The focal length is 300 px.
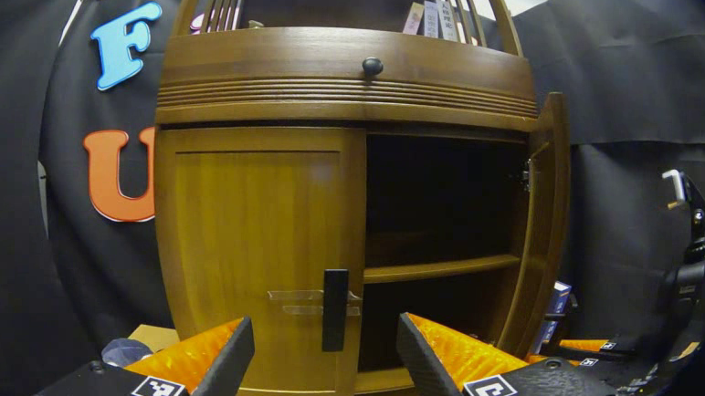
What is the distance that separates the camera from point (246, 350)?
0.122 m

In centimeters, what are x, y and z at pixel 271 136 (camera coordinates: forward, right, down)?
(31.3, -9.1, -7.9)

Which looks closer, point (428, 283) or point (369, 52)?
point (369, 52)

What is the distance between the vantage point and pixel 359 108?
32.6 cm

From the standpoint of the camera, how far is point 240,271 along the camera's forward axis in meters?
0.331

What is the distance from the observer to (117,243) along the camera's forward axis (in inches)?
24.20

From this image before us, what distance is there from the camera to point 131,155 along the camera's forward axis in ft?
2.011

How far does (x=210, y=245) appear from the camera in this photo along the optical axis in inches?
12.55

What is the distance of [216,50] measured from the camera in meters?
0.294

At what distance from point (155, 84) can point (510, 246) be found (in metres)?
0.935

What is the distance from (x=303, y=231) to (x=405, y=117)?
19.8cm

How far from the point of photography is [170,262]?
308 millimetres

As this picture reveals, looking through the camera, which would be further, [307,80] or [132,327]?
[132,327]

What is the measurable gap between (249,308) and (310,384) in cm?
19.5

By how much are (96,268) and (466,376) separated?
0.958 meters

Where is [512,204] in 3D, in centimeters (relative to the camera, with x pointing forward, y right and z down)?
(42.1, 25.8, 1.4)

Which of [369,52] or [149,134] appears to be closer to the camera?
[369,52]

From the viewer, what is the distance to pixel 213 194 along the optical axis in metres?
0.310

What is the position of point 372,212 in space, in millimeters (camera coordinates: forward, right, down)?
(645, 44, 36)

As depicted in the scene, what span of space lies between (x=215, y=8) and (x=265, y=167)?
0.437 metres

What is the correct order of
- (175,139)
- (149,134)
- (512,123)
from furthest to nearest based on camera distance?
(149,134) > (512,123) > (175,139)

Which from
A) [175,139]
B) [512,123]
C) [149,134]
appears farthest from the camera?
[149,134]

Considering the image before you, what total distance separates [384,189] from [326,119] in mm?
340
